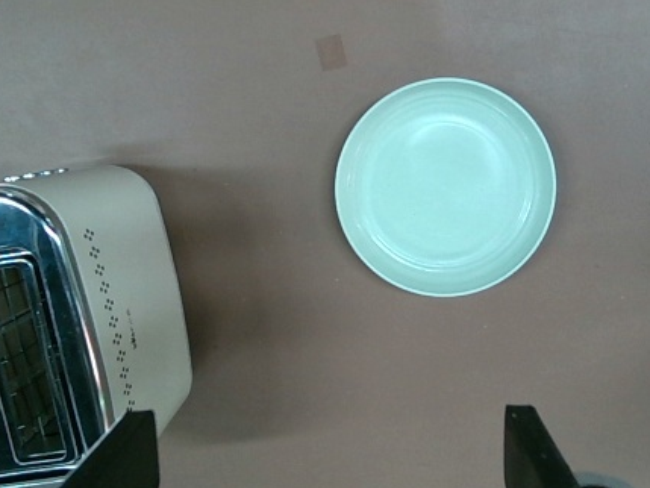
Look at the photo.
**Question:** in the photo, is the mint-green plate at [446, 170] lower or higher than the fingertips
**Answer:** The mint-green plate at [446, 170] is higher in the photo.

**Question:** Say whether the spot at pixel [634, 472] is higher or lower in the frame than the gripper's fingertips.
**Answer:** In the frame, the spot at pixel [634, 472] appears lower than the gripper's fingertips.

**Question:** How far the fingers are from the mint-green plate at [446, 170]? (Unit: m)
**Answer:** Looks like 0.397 m.

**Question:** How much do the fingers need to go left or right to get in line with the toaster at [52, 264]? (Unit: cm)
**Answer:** 20.0 cm left, roughly.

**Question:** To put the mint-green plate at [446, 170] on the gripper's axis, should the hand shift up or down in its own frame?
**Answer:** Move the gripper up.

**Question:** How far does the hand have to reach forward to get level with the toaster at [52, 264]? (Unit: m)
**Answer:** Roughly 0.220 m ahead of the tips.

